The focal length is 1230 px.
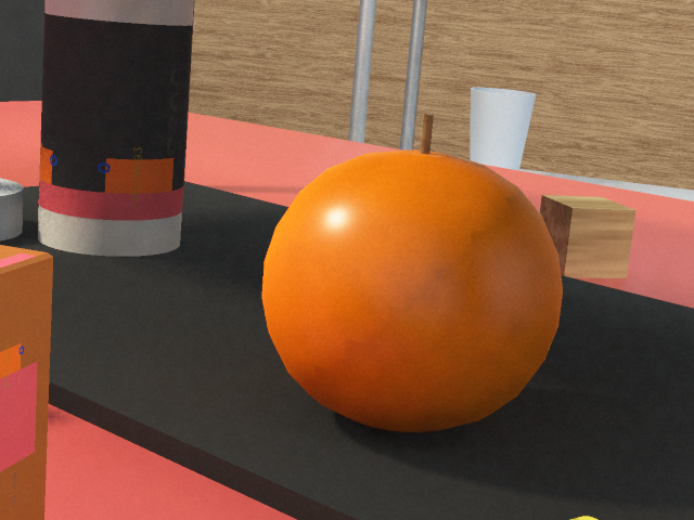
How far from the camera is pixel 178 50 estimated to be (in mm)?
502

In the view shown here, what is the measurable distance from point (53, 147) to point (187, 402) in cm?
19.7

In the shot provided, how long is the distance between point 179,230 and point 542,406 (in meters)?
0.218

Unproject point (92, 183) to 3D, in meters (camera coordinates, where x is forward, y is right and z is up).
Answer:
(0.497, -0.102, 0.031)

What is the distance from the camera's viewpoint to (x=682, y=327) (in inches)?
18.46

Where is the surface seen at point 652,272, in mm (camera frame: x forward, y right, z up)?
(596, 148, -6)

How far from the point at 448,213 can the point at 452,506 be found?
7.0 cm

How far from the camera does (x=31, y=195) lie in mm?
619

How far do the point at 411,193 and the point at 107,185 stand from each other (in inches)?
8.85

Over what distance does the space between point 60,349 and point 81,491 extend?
0.092 m

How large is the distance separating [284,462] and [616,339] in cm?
18.0

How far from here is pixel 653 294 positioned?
55.0 cm

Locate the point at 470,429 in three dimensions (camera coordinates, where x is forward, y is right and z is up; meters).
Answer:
(0.339, 0.034, -0.047)

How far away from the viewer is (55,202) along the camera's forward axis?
0.505 meters

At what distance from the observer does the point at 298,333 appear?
31.0cm

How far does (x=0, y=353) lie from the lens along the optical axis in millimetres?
218

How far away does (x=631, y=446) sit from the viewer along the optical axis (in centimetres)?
33.6

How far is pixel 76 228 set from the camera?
19.79 inches
